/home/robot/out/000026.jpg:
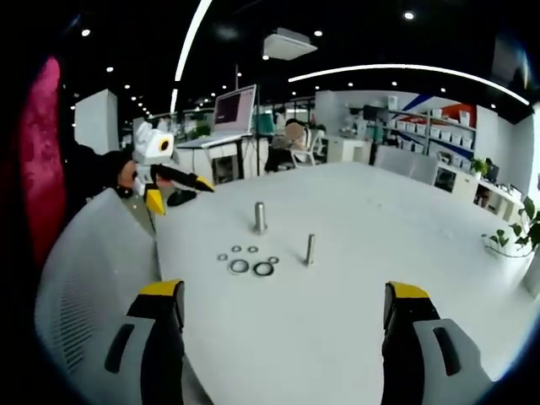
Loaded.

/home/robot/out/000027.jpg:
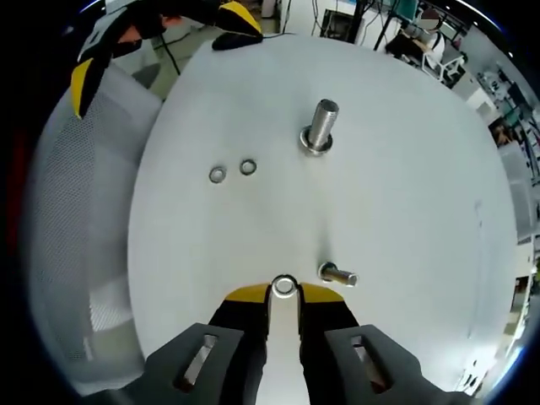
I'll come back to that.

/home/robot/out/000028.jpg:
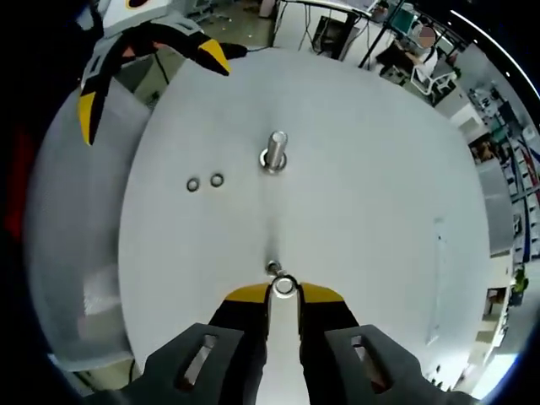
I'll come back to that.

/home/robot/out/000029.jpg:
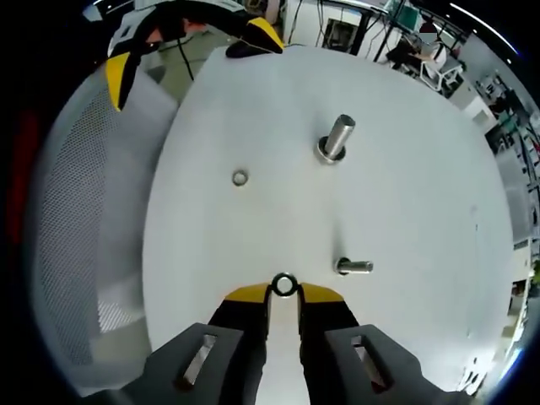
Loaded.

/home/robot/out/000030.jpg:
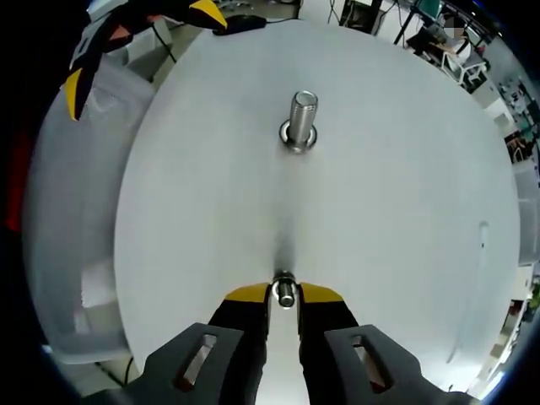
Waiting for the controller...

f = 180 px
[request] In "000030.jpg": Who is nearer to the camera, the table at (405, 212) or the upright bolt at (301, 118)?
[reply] upright bolt
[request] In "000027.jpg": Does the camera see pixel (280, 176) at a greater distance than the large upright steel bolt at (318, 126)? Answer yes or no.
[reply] yes
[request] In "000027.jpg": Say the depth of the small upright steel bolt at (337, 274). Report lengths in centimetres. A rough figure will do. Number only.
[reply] 12
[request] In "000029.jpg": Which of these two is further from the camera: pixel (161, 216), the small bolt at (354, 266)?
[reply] pixel (161, 216)
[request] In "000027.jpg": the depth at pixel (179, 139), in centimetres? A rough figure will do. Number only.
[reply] 19
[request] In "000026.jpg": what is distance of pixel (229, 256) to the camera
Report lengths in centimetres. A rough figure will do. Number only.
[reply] 31
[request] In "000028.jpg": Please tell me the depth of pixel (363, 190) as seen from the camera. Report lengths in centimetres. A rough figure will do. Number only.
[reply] 25
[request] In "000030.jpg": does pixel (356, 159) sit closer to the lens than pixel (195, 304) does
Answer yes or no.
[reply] no
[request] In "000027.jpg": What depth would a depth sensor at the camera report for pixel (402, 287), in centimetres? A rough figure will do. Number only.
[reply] 15
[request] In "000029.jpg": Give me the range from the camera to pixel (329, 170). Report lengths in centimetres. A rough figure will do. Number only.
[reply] 21
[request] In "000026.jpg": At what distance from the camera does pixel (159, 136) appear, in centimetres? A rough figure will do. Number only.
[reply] 24
